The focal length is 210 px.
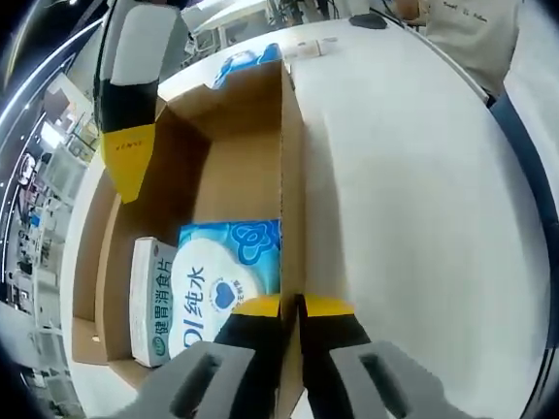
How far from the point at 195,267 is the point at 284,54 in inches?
16.38

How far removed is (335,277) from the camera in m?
0.156

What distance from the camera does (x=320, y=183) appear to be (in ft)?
0.634

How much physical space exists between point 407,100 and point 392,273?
21.2 centimetres

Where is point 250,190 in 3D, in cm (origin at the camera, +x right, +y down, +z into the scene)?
(-3.0, -2.0, 21.3)

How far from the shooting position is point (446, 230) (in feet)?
0.443

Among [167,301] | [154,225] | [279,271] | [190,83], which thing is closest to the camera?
[279,271]

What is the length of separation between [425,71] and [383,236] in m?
0.291

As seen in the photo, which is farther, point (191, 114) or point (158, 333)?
point (191, 114)

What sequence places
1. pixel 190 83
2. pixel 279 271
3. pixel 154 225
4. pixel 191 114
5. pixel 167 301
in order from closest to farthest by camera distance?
pixel 279 271 < pixel 167 301 < pixel 154 225 < pixel 191 114 < pixel 190 83

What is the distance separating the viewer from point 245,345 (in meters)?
0.063

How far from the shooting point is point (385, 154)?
0.597 ft

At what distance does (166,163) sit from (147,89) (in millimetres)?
157

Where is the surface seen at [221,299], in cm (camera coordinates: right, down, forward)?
(-3.5, 5.5, 11.4)

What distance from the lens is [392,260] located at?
0.145 meters

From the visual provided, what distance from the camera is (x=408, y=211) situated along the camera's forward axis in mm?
155

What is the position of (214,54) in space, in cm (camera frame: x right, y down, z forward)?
(-20.9, -48.6, 49.0)

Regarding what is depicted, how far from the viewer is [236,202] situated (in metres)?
0.214

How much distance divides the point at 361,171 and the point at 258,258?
0.128m

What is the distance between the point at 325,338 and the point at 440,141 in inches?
8.84

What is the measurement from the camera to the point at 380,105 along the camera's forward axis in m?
0.208

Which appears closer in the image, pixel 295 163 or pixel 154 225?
pixel 295 163

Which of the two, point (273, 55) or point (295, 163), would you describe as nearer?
point (295, 163)
